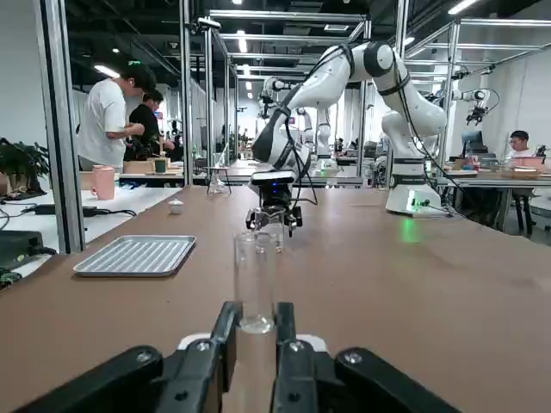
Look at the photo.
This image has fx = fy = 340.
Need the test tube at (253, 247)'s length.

Roughly 1.7 inches

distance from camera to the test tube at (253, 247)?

Roughly 5.4 inches

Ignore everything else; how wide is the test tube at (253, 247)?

Roughly 0.6 inches

